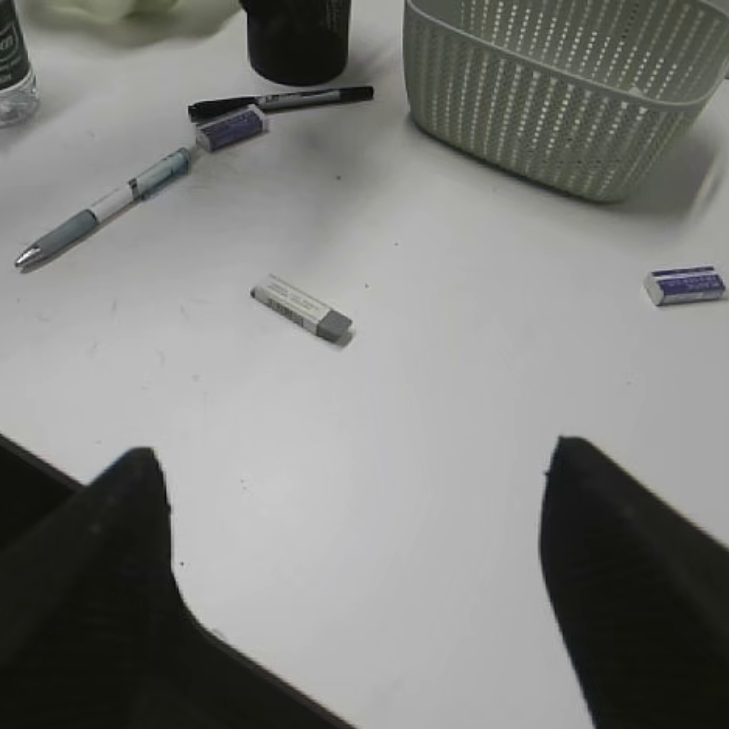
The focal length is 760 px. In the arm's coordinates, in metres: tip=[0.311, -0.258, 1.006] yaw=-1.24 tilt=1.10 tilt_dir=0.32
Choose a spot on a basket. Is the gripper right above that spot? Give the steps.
Basket: at (568, 86)
Going straight down, the gripper lands: below the picture
Gap right in the picture ~ 0.131 m
Gap up in the picture ~ 0.338 m
Picture right, in the arm's axes = (cos(yaw), sin(yaw)) = (cos(-1.24), sin(-1.24)) = (0.325, -0.946)
Picture up, in the arm's axes = (-sin(yaw), cos(yaw)) = (0.946, 0.325)
Move = gap right * picture right + gap up * picture up = 0.131 * (0.325, -0.946) + 0.338 * (0.946, 0.325) = (0.362, -0.014) m
Goal = tip + move = (0.311, -0.258) + (0.362, -0.014) = (0.673, -0.272) m
Distance to move = sqrt(0.362**2 + (-0.014)**2) = 0.362 m
Lined up (within 0.02 m)? 0.362 >= 0.02, so no
